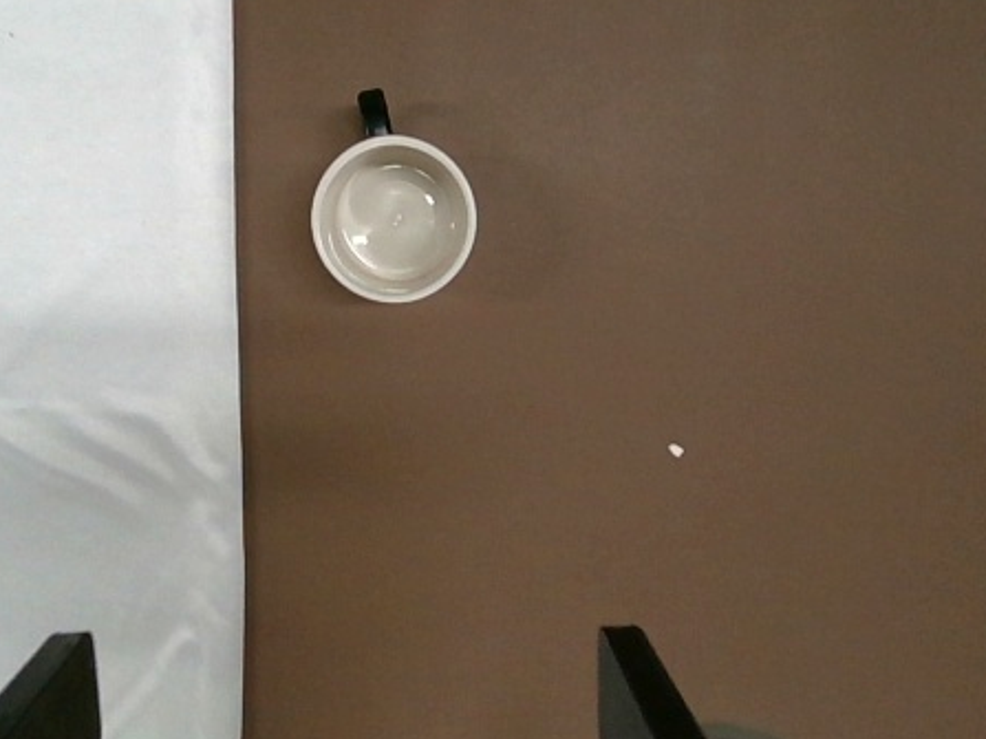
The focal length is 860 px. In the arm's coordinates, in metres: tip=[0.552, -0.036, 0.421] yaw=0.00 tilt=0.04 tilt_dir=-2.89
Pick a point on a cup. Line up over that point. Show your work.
Cup: at (393, 201)
Where the gripper would land: (409, 339)
Error right in the picture ≈ -0.010 m
Error up in the picture ≈ 0.095 m
Picture right, in the arm's axes = (cos(yaw), sin(yaw)) = (cos(0.00), sin(0.00)) = (1.000, 0.000)
Picture up, in the arm's axes = (-sin(yaw), cos(yaw)) = (0.000, 1.000)
Move = error right · picture right + error up · picture up = -0.010 · (1.000, 0.000) + 0.095 · (0.000, 1.000) = (-0.010, 0.095) m
Goal = tip + move = (0.552, -0.036) + (-0.010, 0.095) = (0.542, 0.059) m
Distance to move = √((-0.010)² + 0.095²) = 0.096 m
Lined up to begin with (within 0.02 m)? 0.096 ≥ 0.02, so no
